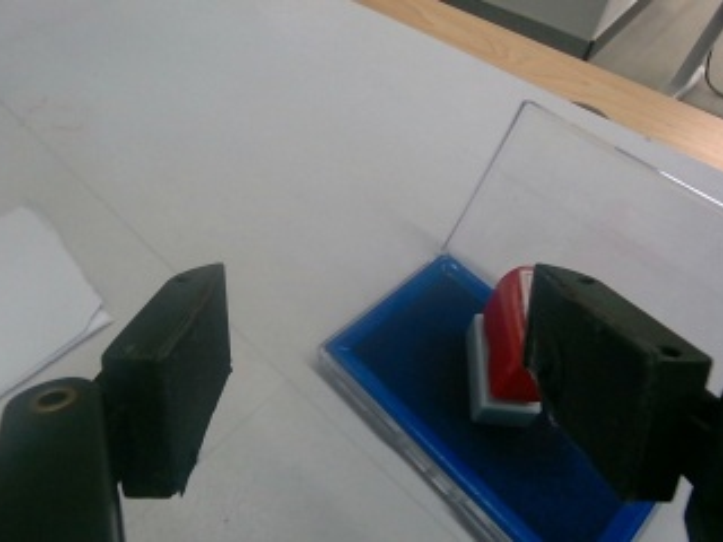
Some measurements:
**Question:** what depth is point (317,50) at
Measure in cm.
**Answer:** 40

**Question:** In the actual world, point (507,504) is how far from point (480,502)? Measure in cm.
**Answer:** 1

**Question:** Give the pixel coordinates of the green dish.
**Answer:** Not in this picture

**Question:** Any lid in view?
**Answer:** Yes

